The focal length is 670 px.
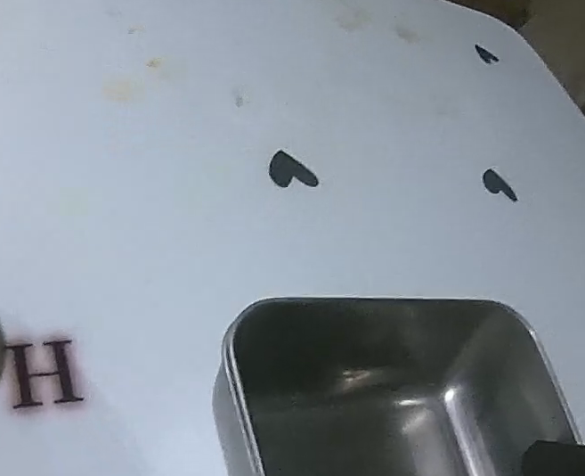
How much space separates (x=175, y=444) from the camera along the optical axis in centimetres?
21.0

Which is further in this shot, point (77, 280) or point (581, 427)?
point (581, 427)

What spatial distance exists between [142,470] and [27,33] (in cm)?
23.2

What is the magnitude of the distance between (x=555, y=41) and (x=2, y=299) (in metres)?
2.765

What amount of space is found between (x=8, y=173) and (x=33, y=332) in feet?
0.245

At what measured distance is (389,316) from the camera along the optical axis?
21.8 cm

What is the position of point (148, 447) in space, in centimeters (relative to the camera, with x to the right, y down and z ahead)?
(-4.7, 6.7, 20.6)

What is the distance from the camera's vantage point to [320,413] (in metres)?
0.227

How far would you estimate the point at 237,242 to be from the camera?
11.06 inches

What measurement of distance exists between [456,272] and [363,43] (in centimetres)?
19.8

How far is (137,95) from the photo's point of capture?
1.034ft

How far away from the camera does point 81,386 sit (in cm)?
20.9

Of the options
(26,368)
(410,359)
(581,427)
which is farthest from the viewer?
(581,427)

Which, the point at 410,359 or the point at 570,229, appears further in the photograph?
the point at 570,229

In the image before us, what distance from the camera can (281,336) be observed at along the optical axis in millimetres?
207

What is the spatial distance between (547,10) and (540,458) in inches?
109.14

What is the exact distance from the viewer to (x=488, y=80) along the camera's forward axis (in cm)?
51.4

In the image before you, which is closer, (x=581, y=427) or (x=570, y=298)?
(x=581, y=427)

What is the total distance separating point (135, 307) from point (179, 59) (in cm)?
16.5

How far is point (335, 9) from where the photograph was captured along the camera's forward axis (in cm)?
47.3

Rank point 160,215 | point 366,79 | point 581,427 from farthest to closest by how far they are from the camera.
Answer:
point 366,79, point 581,427, point 160,215

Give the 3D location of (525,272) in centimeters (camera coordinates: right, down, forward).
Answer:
(13.3, 1.7, 36.5)

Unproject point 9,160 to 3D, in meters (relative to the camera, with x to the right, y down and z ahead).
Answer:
(-0.116, -0.035, 0.257)
